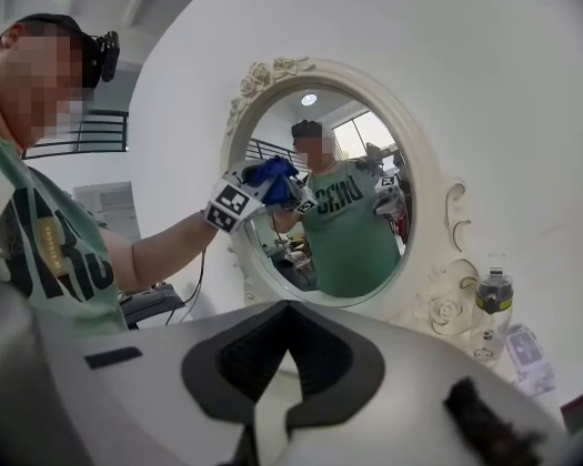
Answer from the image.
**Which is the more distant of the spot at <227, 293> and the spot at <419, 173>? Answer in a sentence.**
Between the spot at <227, 293> and the spot at <419, 173>, the object deeper in the scene is the spot at <227, 293>.

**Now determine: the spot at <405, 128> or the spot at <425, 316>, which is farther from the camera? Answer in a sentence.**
Checking the spot at <405, 128> against the spot at <425, 316>, the farther from the camera turns out to be the spot at <425, 316>.

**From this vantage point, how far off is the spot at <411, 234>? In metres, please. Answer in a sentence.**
The range from the camera to the spot at <411, 234> is 0.267 metres.

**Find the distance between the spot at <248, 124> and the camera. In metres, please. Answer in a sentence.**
From the lens, the spot at <248, 124> is about 0.407 metres away.

